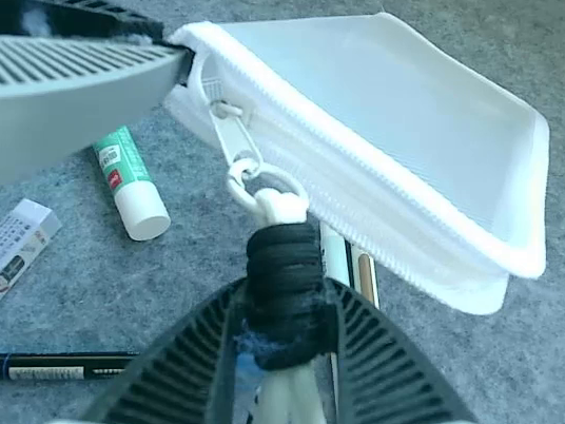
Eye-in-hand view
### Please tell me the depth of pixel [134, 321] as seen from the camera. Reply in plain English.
Roughly 8.3 inches.

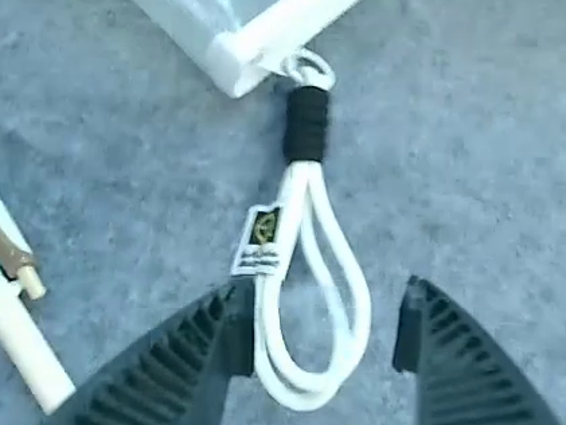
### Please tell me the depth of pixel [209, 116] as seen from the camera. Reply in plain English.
Roughly 9.4 inches.

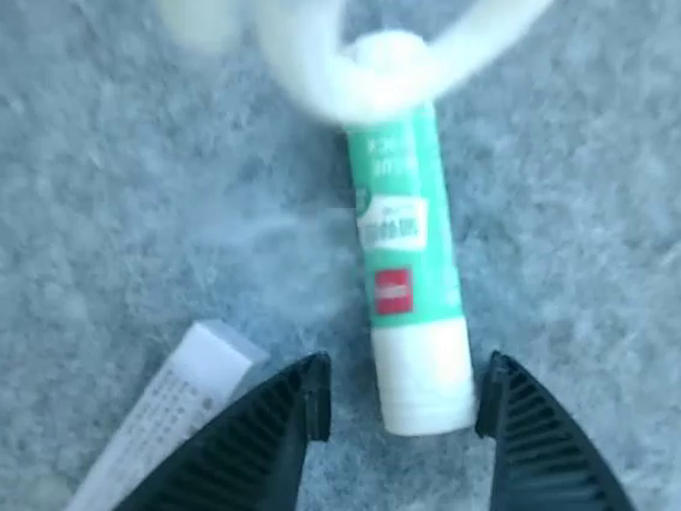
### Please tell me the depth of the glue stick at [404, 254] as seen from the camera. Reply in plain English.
Roughly 4.9 inches.

